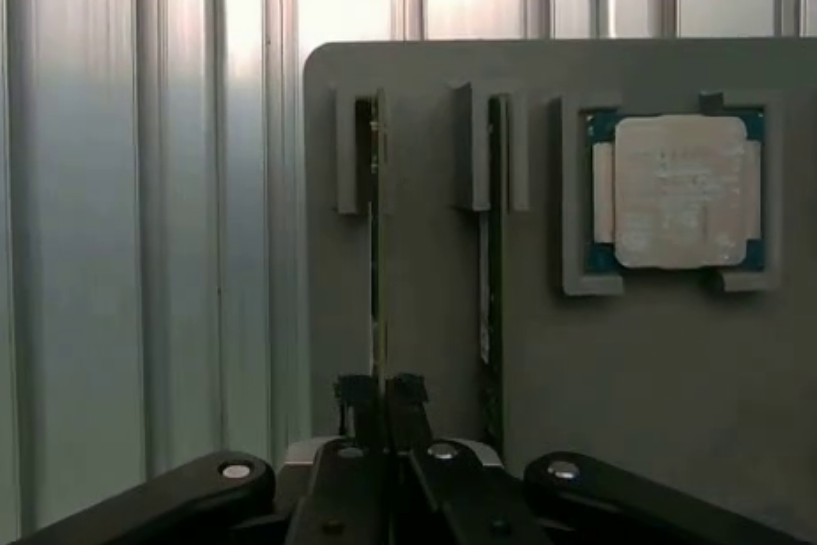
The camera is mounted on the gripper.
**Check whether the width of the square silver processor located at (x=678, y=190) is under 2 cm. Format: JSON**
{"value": false}

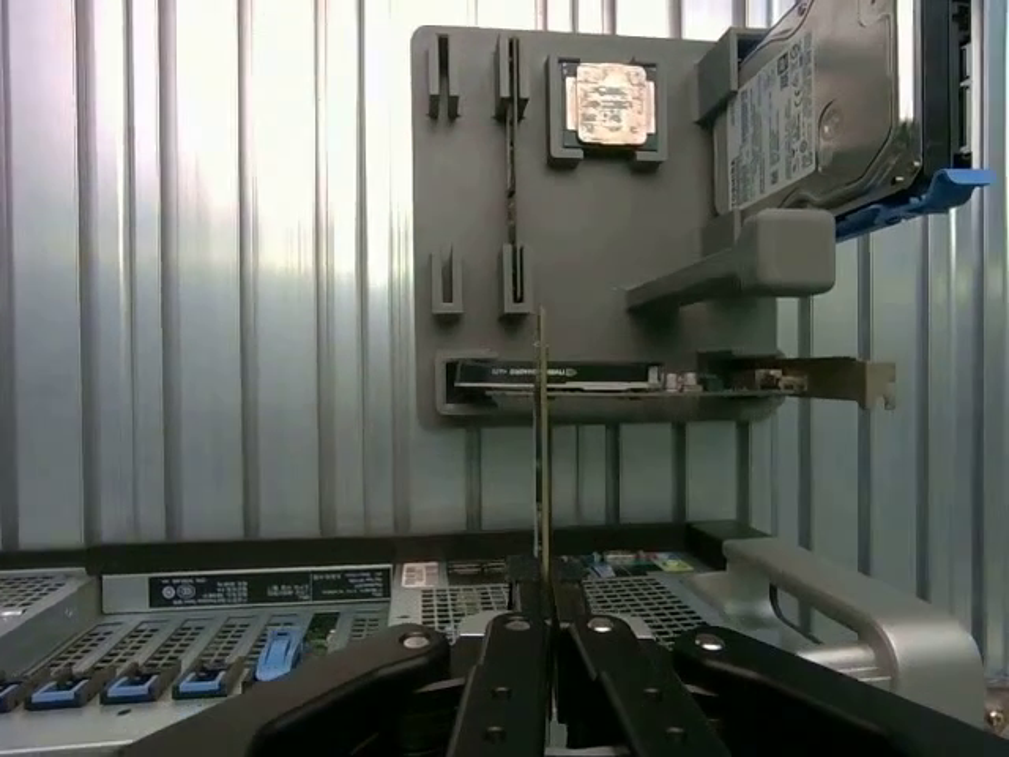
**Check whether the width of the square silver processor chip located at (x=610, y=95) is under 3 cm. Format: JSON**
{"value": false}

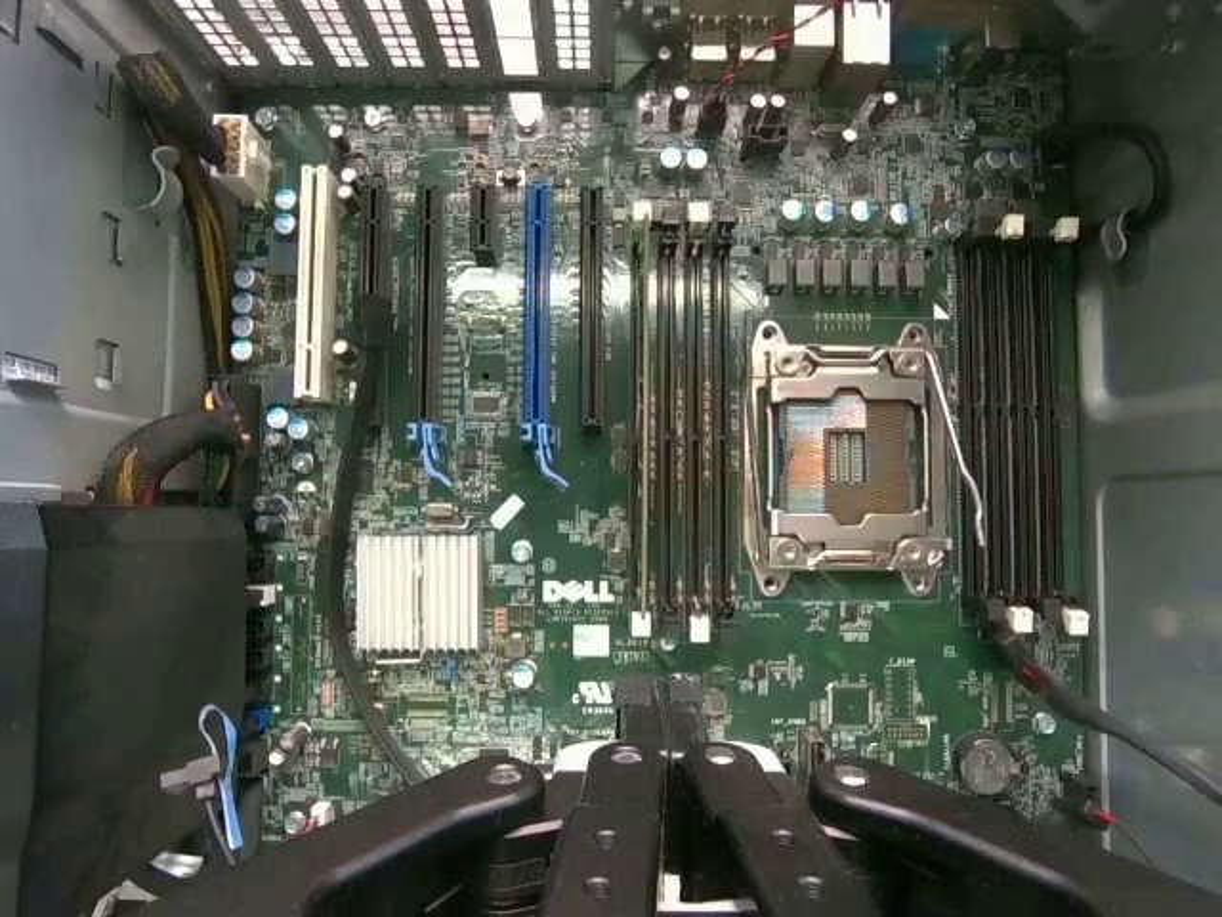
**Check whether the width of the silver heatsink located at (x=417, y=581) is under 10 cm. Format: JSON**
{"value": true}

